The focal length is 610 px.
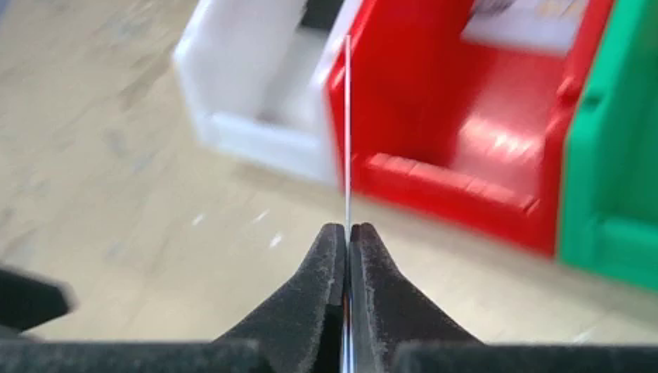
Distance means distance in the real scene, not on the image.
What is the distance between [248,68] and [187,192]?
0.336 ft

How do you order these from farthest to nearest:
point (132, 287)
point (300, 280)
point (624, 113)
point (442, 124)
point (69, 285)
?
point (69, 285)
point (132, 287)
point (442, 124)
point (624, 113)
point (300, 280)

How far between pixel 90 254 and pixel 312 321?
431 millimetres

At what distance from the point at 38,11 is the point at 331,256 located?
0.636m

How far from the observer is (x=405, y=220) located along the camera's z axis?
0.345 metres

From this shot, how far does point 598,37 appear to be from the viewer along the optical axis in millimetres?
240

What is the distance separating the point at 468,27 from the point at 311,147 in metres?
0.117

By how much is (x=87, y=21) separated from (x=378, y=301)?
1.880ft

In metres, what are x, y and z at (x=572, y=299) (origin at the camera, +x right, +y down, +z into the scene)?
(0.116, 0.053, 0.286)

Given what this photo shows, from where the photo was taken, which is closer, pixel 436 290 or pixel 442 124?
pixel 436 290

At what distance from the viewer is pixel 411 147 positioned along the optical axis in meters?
0.350

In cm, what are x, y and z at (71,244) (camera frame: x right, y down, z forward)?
(-20.4, 4.5, 49.2)

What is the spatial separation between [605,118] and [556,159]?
2.4cm

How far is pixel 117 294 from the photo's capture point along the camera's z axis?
44.7 cm

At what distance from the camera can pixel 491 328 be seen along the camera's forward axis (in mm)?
302

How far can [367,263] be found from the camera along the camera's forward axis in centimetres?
11.3

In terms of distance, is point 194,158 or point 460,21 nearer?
point 460,21

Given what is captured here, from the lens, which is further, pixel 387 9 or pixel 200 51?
pixel 200 51

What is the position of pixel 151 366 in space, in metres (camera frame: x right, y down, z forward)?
(-0.010, 0.010, 0.034)

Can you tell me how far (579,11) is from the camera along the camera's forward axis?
320 millimetres

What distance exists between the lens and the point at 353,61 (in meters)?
0.299

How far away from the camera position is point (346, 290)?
10.2 centimetres

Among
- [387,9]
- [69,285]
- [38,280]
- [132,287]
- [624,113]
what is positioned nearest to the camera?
[624,113]
